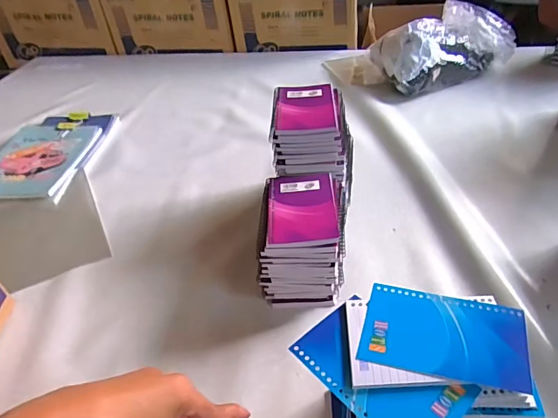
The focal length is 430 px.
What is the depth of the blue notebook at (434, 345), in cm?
35.3
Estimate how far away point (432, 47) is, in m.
0.957
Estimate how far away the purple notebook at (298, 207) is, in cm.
52.4
